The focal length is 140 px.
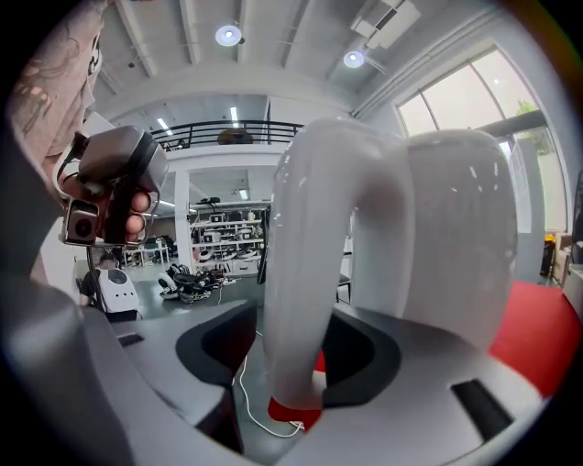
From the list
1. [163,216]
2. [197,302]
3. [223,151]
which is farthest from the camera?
[163,216]

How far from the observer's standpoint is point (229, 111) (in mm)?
3110

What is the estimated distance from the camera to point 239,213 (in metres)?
2.560

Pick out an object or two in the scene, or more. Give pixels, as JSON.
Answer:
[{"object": "handle", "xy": [306, 273]}]

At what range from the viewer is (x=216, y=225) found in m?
2.465

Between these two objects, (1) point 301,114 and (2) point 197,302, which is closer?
(2) point 197,302

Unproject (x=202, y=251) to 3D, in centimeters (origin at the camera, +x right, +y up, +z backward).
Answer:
(-178.1, -37.8, -247.1)

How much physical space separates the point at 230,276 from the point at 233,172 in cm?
221.3

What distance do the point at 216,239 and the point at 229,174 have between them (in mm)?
1554

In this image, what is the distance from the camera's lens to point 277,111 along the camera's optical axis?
8.788 ft

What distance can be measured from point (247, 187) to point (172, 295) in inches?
125.86

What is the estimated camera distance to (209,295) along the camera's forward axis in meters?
1.624

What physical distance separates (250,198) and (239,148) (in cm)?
180.8

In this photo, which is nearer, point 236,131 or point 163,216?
point 236,131

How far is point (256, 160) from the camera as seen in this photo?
2.466 meters

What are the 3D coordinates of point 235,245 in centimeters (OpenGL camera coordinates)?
(-111.6, -24.7, -262.0)

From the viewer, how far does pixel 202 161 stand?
7.260ft

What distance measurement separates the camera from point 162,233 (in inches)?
170.78
